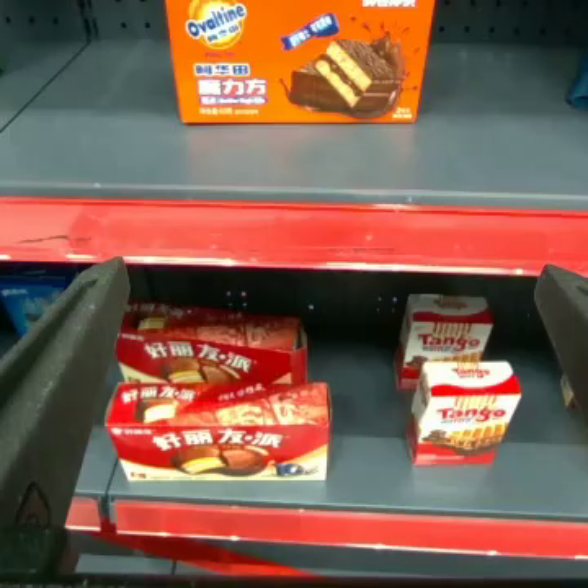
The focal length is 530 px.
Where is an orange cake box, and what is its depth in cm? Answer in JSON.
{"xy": [301, 64], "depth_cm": 36.0}
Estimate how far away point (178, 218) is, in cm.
31.9
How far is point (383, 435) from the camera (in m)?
0.670
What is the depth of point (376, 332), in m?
0.796
